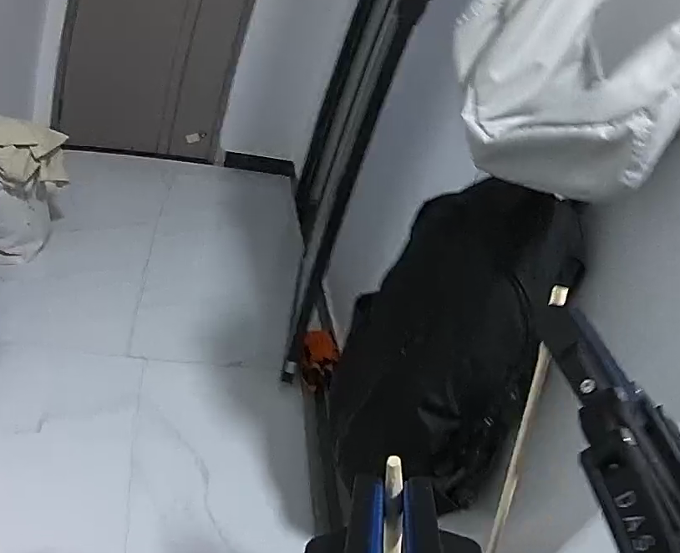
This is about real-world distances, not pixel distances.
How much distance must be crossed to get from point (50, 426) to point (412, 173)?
0.932m

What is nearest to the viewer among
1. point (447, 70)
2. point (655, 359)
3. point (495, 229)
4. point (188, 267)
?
point (655, 359)

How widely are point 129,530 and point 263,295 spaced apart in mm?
887

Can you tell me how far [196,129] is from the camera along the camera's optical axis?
7.732 ft

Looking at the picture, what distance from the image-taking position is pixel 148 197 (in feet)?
6.409

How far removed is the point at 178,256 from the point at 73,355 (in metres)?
0.572

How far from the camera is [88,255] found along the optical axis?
151.4cm

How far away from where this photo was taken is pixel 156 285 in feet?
4.858

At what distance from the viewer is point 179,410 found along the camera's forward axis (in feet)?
3.597

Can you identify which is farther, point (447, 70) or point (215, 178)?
point (215, 178)

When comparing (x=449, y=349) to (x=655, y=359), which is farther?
(x=449, y=349)

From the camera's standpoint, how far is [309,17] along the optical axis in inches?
84.50

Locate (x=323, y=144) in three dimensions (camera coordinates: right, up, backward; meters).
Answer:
(-0.077, 0.577, -2.190)

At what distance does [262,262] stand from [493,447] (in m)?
1.295

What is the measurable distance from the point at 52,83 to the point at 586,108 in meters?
2.391

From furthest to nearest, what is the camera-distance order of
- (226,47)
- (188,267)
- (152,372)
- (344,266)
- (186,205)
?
1. (226,47)
2. (186,205)
3. (188,267)
4. (344,266)
5. (152,372)

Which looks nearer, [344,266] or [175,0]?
[344,266]

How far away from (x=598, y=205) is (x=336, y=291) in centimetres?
97.7

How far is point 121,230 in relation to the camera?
1.695 m

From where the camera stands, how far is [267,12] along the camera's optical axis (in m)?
2.107

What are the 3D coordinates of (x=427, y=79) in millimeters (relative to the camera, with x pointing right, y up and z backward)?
(178, 433, -1053)

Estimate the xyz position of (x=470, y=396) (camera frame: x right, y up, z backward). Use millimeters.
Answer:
(135, -122, -508)

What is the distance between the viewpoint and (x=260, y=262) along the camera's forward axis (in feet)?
5.727
